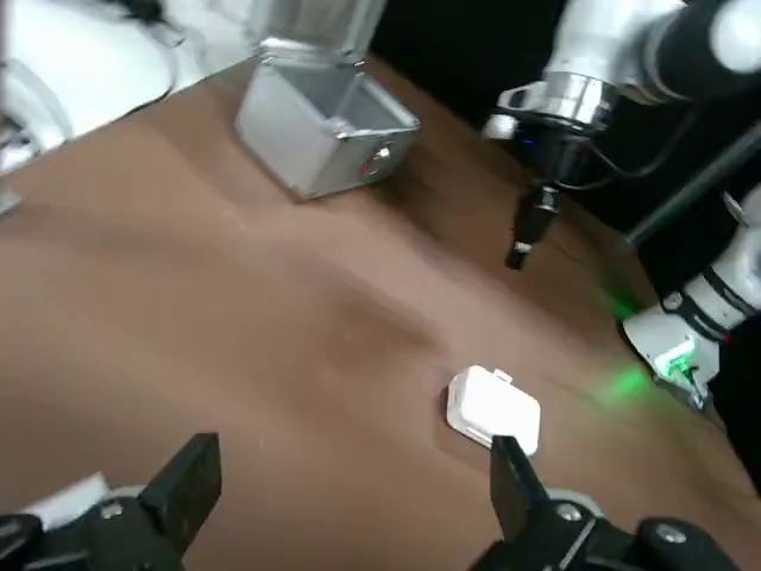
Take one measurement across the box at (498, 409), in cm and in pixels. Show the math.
Actual size ≈ 11.4 cm
Edges: (445, 399), (540, 417)
Apparent size = sqrt((540 - 445)^2 + (417 - 399)^2) = 97 px
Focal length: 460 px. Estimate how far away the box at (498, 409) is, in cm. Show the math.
Depth = focal length * actual size / apparent size = 460 * 11.4 / 97 = 54.1 cm
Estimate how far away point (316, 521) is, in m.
0.372
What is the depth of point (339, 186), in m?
0.704
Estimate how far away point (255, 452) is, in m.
0.382
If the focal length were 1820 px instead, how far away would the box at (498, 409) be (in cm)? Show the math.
Depth = focal length * actual size / apparent size = 1820 * 11.4 / 97 = 213.9 cm
